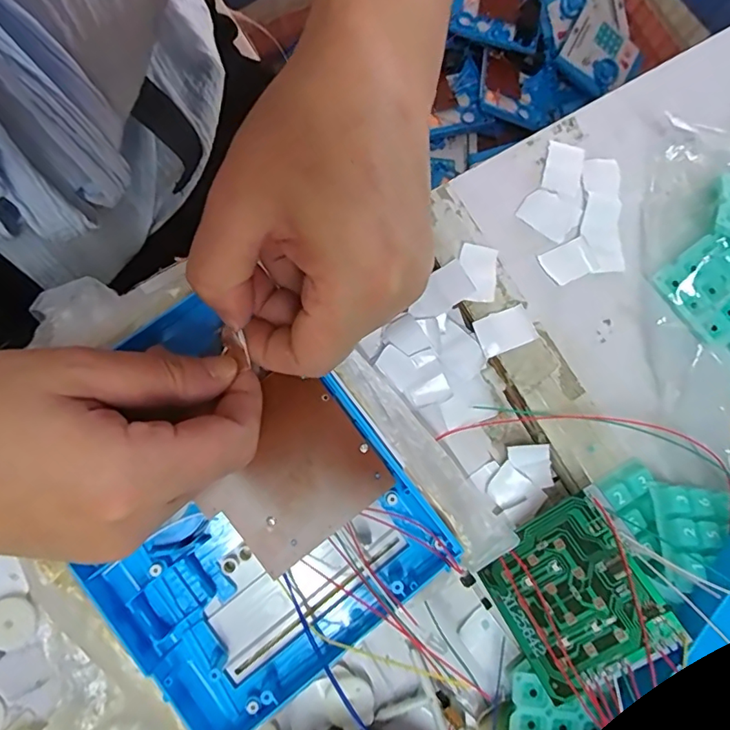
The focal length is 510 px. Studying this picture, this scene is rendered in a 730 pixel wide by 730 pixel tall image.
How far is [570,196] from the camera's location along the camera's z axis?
0.918 feet

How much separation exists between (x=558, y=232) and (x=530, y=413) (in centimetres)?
9.9

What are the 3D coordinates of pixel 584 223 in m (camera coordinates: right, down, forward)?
(0.119, -0.077, 0.279)

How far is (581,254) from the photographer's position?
27.5 cm

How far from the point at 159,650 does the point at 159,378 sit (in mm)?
120

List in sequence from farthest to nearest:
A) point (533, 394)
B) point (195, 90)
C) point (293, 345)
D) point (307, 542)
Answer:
1. point (195, 90)
2. point (533, 394)
3. point (307, 542)
4. point (293, 345)

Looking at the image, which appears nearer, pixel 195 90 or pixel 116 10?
pixel 116 10

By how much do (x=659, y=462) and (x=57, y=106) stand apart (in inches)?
12.17

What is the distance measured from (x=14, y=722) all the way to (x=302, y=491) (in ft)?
0.578

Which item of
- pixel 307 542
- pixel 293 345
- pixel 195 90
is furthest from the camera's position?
pixel 195 90

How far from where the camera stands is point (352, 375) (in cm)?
23.8

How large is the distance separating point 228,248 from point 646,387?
22.6cm

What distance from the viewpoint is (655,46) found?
1000 millimetres

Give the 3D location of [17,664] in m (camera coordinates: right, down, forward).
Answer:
(-0.166, 0.143, 0.246)

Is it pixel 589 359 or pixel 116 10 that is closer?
pixel 116 10

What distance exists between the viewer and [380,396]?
244mm

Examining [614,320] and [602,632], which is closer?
[602,632]

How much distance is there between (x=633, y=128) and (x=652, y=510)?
0.687ft

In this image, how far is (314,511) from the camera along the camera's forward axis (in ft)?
0.743

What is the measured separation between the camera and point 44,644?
23.9cm

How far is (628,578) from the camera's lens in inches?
9.12

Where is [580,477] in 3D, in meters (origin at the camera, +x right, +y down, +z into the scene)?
(0.110, 0.057, 0.263)

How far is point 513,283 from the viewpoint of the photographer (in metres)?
0.273
